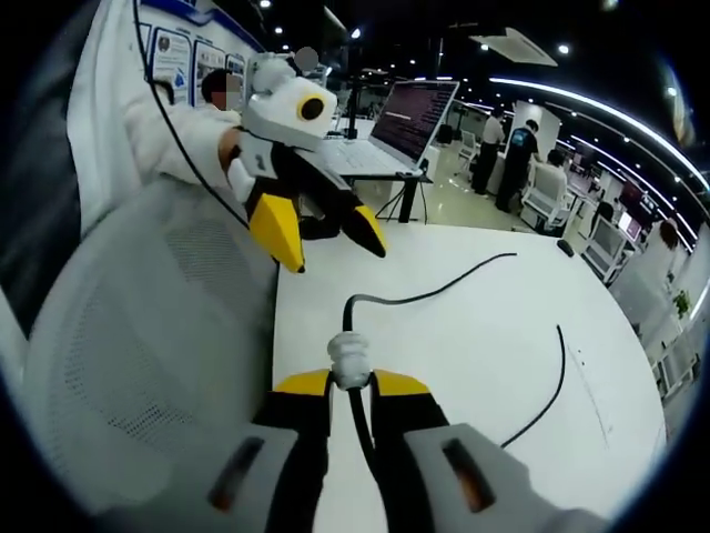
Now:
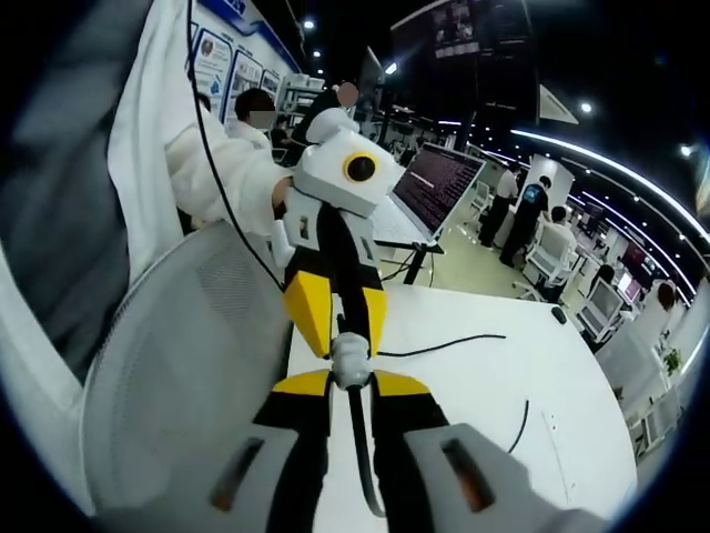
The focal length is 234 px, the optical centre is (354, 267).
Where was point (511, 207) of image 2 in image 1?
[500, 153]
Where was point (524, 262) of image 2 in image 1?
[520, 206]
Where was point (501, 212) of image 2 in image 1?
[491, 158]
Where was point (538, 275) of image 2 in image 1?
[537, 217]
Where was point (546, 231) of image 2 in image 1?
[539, 172]
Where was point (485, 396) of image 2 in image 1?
[503, 332]
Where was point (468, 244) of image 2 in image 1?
[462, 194]
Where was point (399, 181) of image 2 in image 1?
[376, 124]
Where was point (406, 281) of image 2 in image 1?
[399, 220]
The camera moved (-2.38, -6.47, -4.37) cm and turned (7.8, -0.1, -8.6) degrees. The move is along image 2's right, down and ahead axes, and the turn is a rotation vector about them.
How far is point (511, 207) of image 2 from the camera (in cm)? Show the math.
In image 1: (500, 153)
Lens distortion: too large to triangulate
Depth ≈ 334.4 cm
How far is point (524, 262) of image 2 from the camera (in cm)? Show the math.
In image 1: (520, 206)
Lens distortion: too large to triangulate
Depth ≈ 298.2 cm
